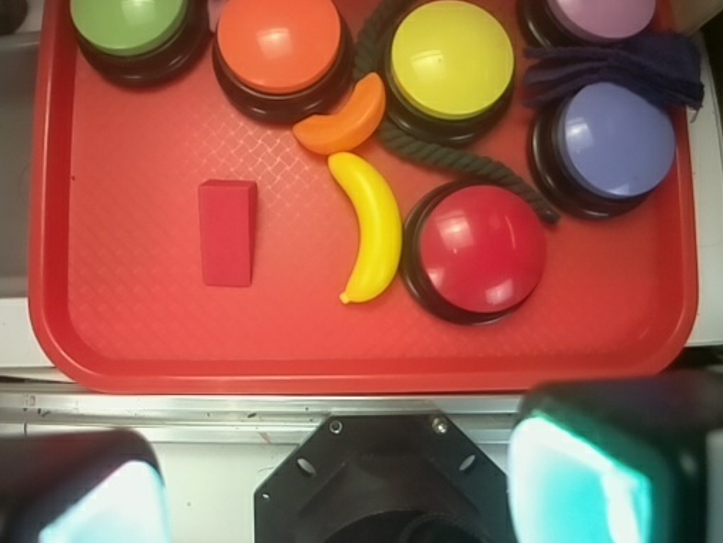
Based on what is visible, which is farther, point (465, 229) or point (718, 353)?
point (718, 353)

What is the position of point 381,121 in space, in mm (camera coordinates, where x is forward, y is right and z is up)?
(287, 12, 91)

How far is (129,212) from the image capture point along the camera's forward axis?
11.18 inches

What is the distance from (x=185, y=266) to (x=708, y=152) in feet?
1.165

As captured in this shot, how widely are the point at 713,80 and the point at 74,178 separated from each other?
1.440 feet

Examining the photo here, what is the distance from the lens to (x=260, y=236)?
0.287 m

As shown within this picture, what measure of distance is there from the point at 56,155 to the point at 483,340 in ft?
0.943

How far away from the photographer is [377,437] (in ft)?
0.864

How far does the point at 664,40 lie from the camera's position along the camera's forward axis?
0.971ft

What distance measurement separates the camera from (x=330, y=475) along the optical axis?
25.4 cm

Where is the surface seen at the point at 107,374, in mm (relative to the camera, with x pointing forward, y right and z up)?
(268, -151, -61)

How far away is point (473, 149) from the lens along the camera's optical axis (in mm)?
300

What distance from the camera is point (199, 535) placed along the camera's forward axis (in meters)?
0.270

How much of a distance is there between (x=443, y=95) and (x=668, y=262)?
181 millimetres

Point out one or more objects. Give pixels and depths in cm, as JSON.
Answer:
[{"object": "yellow banana", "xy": [372, 226], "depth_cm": 27.2}]

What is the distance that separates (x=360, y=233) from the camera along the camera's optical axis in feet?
0.911
